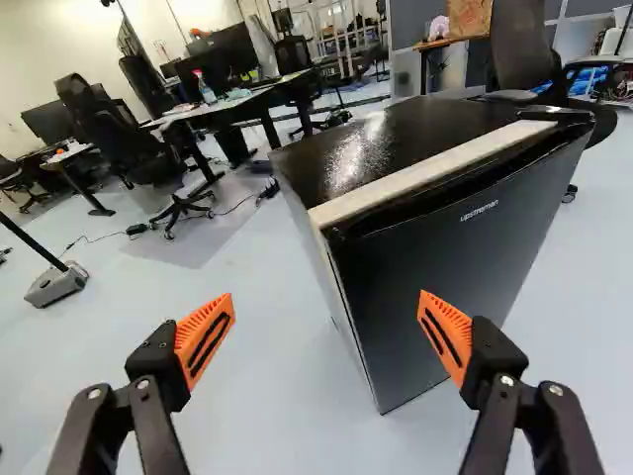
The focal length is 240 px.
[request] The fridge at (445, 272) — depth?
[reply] Around 423 millimetres
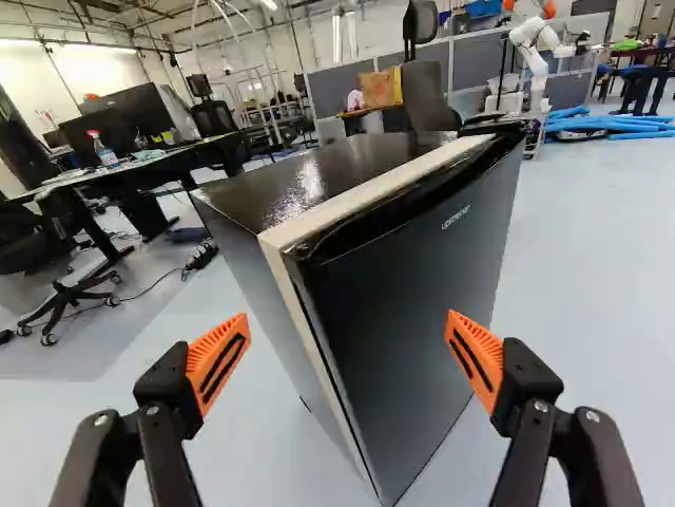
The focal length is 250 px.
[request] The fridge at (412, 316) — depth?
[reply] Around 359 millimetres
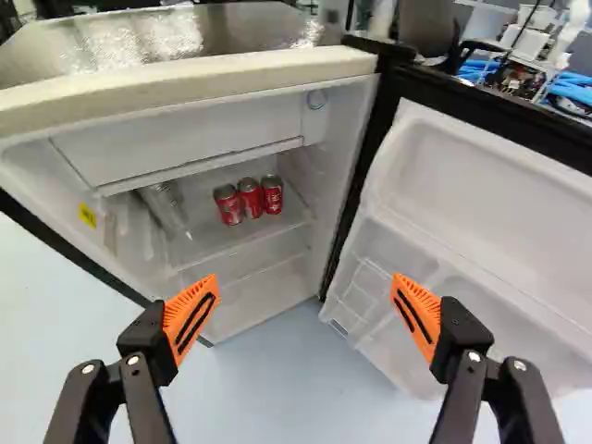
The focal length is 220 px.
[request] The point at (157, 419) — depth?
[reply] Around 80 millimetres
